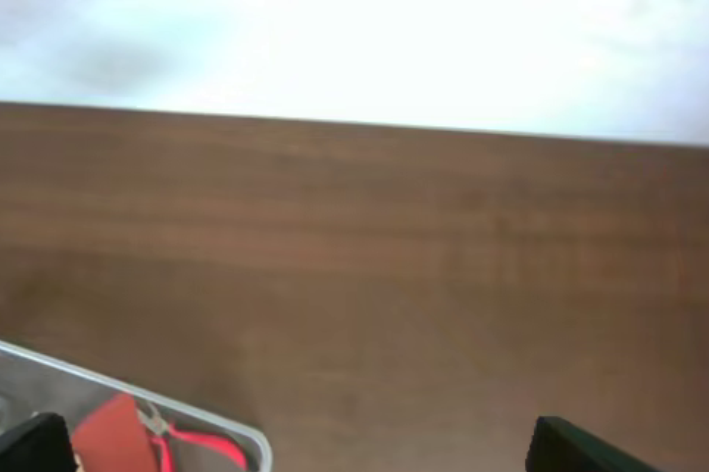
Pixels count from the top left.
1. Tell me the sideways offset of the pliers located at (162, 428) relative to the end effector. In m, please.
Looks like 0.114 metres left.
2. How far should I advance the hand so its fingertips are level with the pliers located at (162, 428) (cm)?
23.9 centimetres forward.
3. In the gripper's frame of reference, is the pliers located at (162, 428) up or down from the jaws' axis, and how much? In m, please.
Move the gripper 0.227 metres down.
